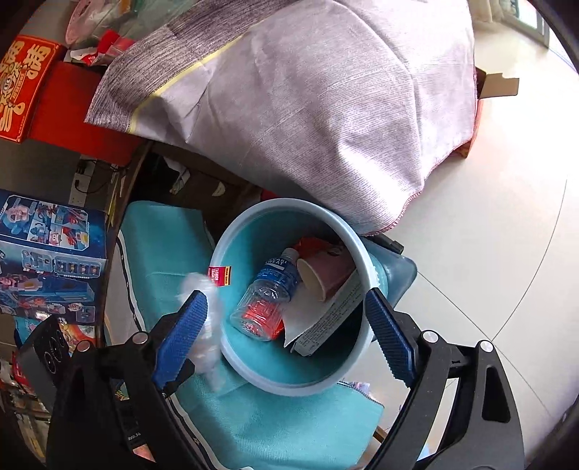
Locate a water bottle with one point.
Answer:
(268, 297)

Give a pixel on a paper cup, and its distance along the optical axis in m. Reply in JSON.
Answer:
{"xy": [326, 273], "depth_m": 0.277}

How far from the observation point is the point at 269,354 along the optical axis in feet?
0.961

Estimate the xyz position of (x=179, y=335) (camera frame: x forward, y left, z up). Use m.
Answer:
(0.079, 0.046, -0.044)

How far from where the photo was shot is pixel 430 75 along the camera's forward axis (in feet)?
0.516

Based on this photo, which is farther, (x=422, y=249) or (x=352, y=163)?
(x=422, y=249)

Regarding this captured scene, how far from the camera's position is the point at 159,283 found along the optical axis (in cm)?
32.8

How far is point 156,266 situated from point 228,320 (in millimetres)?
174

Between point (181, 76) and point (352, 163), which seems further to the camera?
point (181, 76)

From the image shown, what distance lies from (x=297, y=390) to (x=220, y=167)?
1.828 ft

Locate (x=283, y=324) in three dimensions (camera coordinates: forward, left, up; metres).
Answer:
(0.313, 0.005, -0.137)

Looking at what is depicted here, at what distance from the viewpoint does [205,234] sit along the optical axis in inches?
21.21

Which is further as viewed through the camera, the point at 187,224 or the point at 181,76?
the point at 187,224

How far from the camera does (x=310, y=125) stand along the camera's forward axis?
0.199 m

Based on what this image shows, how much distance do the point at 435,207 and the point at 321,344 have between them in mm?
474

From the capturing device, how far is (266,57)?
0.714 ft

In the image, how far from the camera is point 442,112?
20.9 centimetres

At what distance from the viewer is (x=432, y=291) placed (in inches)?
18.60

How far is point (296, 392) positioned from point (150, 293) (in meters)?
0.275
